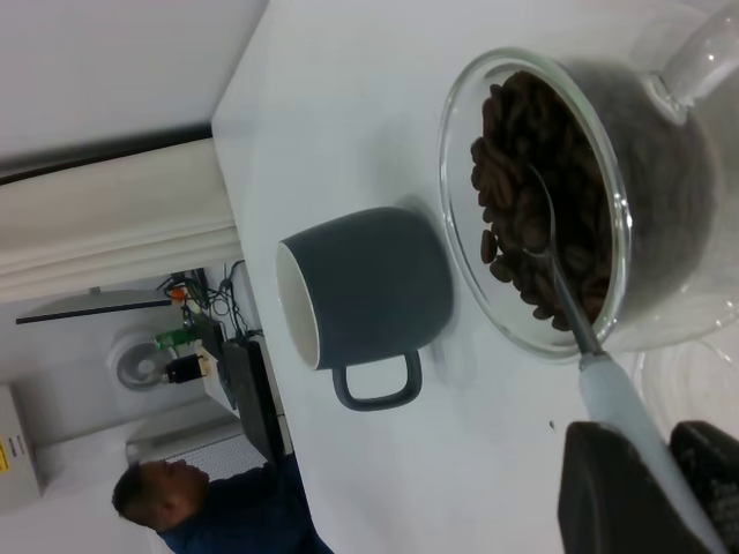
Q: Compare the depth of the beans at (536, 202) and the handle at (629, 423). Which is farther?
A: the beans
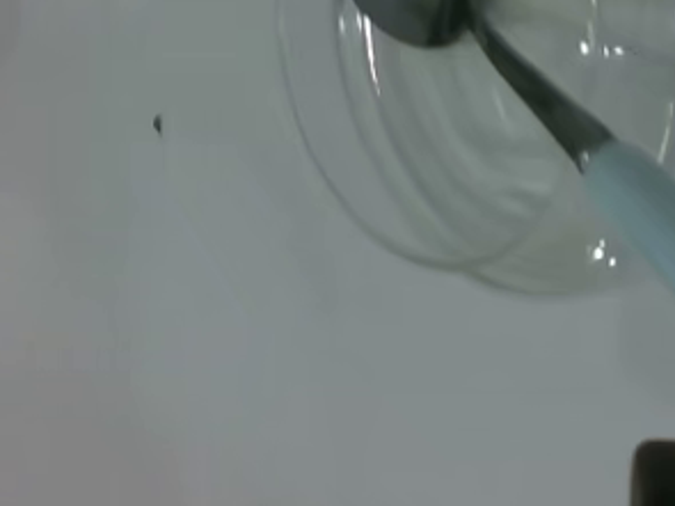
Q: Compare the depth of the surface at (232, 120) and the surface at (26, 369). Which is farther?
A: the surface at (26, 369)
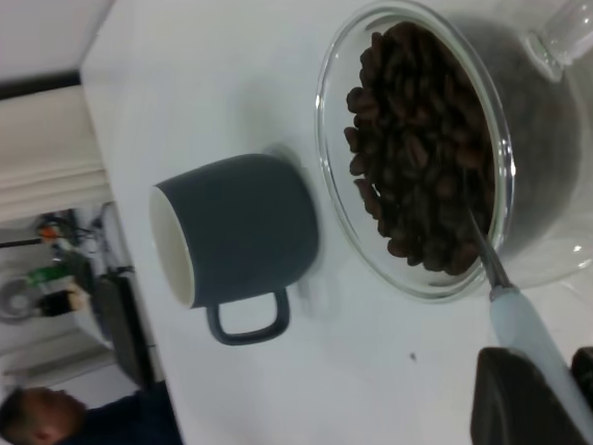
Q: Compare the depth of the surface at (12, 335) and the surface at (182, 181). Which is farther?
A: the surface at (12, 335)
